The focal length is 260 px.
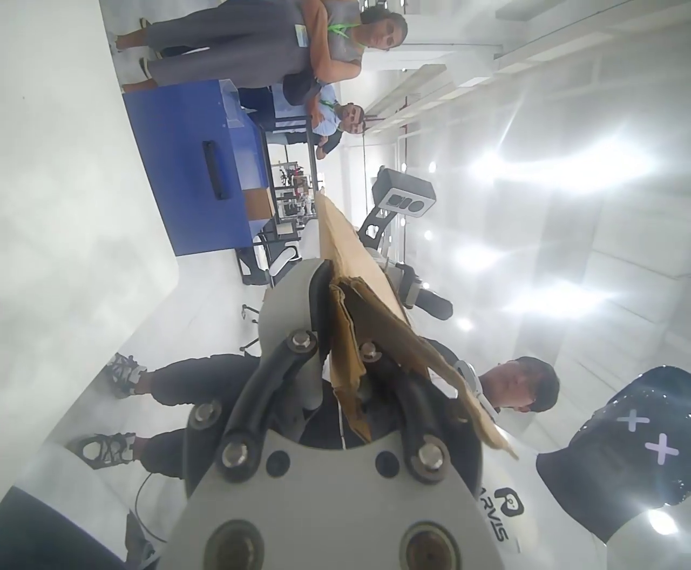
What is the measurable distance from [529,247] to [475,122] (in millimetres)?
2677

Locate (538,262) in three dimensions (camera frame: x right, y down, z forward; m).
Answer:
(3.441, -0.382, 4.257)

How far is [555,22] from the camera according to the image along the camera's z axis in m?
3.16

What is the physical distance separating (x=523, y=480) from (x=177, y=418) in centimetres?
183.2

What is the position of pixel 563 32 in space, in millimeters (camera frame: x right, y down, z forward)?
(3133, -3475, 3064)

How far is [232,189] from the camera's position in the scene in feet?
2.18

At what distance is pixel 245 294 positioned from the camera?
11.345ft

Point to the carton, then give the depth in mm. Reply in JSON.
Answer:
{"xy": [372, 317], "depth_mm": 100}

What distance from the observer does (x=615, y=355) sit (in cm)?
343.7

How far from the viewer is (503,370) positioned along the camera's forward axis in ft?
3.33

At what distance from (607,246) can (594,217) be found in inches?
18.10

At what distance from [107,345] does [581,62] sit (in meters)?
5.73

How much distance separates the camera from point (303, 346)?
0.274ft

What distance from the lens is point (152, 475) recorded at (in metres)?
1.27

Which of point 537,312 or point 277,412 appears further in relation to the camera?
point 537,312

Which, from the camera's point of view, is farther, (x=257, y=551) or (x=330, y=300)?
(x=330, y=300)

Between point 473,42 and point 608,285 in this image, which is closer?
point 608,285

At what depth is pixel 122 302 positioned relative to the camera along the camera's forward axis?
397mm
